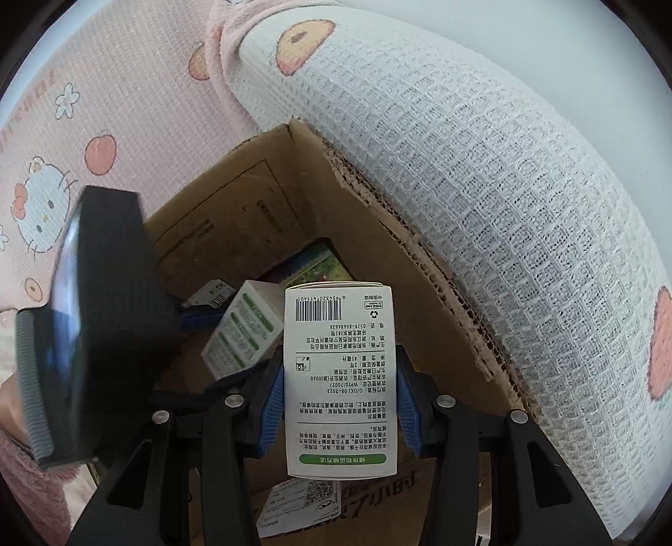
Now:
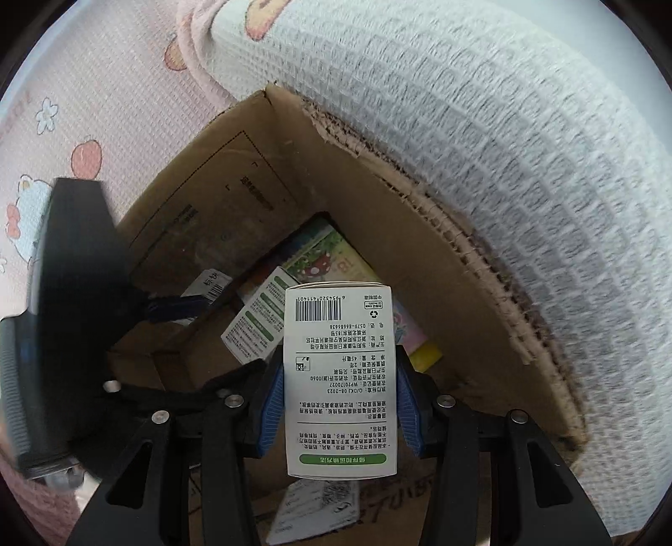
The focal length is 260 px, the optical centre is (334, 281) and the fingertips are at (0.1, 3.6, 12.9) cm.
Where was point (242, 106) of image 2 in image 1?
[267, 136]
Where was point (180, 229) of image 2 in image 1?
[196, 240]
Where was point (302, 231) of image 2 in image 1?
[303, 253]
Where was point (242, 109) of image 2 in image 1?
[266, 139]
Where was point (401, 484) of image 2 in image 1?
[382, 483]
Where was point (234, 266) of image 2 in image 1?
[239, 279]
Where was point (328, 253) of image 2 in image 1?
[325, 275]
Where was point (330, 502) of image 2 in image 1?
[314, 500]
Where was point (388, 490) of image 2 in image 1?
[369, 489]
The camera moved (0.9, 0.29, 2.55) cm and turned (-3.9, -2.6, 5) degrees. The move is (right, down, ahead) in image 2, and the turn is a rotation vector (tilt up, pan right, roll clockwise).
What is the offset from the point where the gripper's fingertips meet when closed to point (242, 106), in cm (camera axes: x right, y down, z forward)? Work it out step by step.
In image 1: (267, 136)
Lens distortion: too large to triangulate
Estimated depth: about 13.7 cm
Right of the camera: about -6.2 cm
Down from the camera: about -11.8 cm
From the fingertips = (right, down, depth) - fingertips = (-6.2, -11.8, 13.7) - (0.1, 3.6, 12.9) = (-6.3, -15.4, 0.8) cm
Between the fingers? no
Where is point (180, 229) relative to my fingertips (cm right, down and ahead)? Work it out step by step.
In image 1: (196, 240)
Lens distortion: too large to triangulate
Estimated depth: about 17.7 cm
Right of the camera: about -12.2 cm
Down from the camera: about -4.2 cm
From the fingertips = (right, down, depth) - fingertips = (-12.2, -4.2, 17.7) - (0.1, 3.6, 12.9) = (-12.3, -7.8, 4.8) cm
Between the fingers? no
